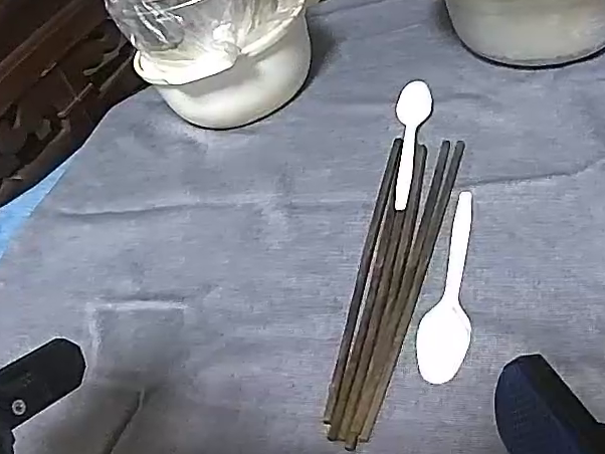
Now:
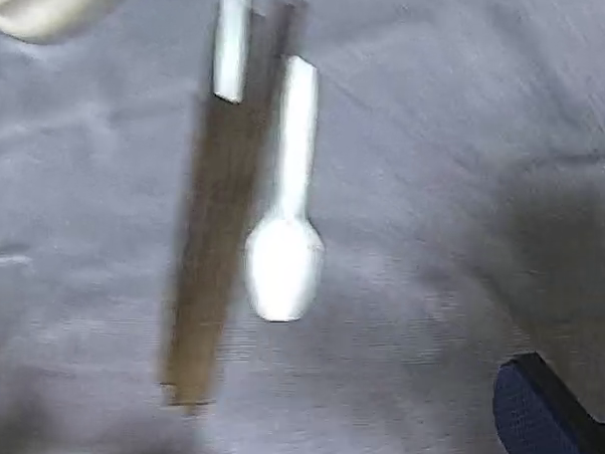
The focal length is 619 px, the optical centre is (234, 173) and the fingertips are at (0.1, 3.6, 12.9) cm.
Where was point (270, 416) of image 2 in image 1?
out of view
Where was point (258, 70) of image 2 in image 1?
[422, 192]
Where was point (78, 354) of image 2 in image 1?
[240, 392]
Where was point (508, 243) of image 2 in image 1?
out of view
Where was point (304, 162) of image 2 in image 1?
[461, 268]
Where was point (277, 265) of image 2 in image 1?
[440, 342]
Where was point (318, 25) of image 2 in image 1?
[471, 164]
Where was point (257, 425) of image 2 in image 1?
out of view
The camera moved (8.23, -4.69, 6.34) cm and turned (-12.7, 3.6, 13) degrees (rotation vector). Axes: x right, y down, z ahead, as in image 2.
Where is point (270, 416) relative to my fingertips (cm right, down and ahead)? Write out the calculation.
In image 1: out of view, so can't triangulate
Depth ≈ 24.6 cm
Right of the camera ≈ 1.5 cm
Down from the camera ≈ 10.2 cm
Offset = (right, down, depth) - fingertips = (1.5, 10.2, 24.6) - (0.1, 3.6, 12.9) = (1.4, 6.6, 11.7) cm
Would the fingertips close on that exact spot? no
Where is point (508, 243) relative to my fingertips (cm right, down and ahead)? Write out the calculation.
In image 1: out of view, so can't triangulate
Depth ≈ 23.2 cm
Right of the camera ≈ 11.1 cm
Down from the camera ≈ 2.8 cm
Offset = (right, down, depth) - fingertips = (11.1, 2.8, 23.2) - (0.1, 3.6, 12.9) = (11.0, -0.8, 10.3) cm
Would the fingertips close on that exact spot? no
